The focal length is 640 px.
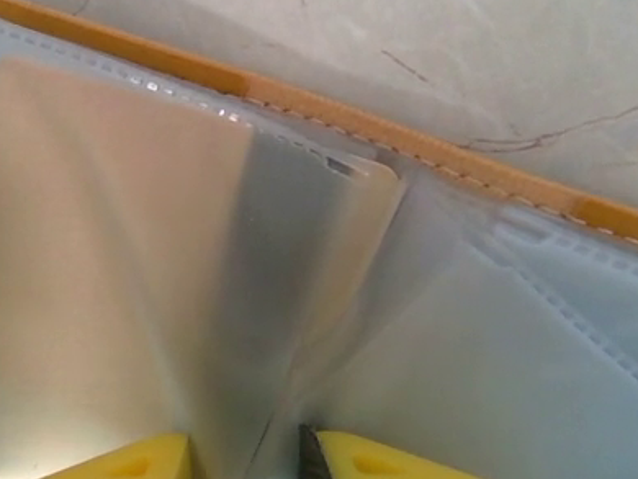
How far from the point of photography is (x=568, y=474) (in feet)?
0.283

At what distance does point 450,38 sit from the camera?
0.081 m

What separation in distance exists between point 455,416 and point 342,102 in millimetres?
44

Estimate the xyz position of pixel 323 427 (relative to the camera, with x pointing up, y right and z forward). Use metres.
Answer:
(-0.026, 0.000, 0.092)

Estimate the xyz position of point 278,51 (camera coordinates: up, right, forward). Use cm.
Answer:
(2.5, -0.5, 8.5)

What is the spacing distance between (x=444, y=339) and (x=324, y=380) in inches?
0.66

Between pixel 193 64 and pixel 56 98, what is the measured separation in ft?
0.062

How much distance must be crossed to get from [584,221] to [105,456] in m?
0.065

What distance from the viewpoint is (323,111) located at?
84mm

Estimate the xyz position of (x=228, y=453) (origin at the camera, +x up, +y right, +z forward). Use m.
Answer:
(-0.030, -0.013, 0.091)

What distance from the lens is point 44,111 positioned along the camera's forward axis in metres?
0.082

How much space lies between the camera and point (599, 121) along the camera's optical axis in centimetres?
8.0

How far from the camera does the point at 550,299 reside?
0.267ft

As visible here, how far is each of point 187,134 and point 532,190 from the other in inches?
1.69

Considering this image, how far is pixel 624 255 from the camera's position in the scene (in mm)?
79

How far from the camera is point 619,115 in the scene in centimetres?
8.0

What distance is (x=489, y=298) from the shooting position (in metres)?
0.083

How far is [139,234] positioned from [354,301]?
30 mm
